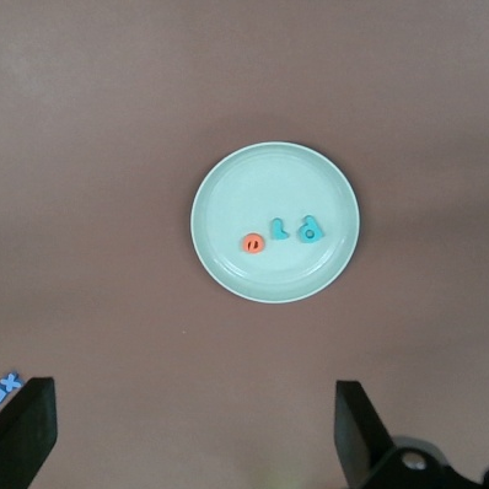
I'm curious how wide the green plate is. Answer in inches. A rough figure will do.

8

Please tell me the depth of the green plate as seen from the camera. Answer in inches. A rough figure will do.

23

